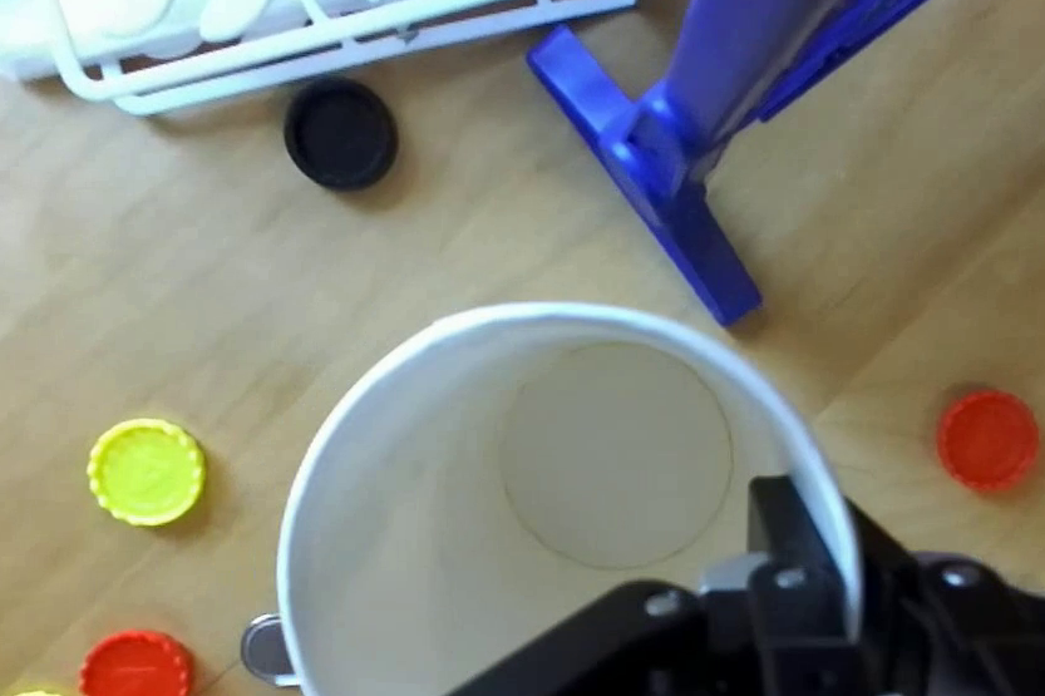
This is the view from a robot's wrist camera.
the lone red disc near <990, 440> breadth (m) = 0.04
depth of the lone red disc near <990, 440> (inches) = 12
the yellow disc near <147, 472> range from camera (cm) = 28
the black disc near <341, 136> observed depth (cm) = 27
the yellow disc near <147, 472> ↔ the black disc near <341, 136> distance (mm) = 116
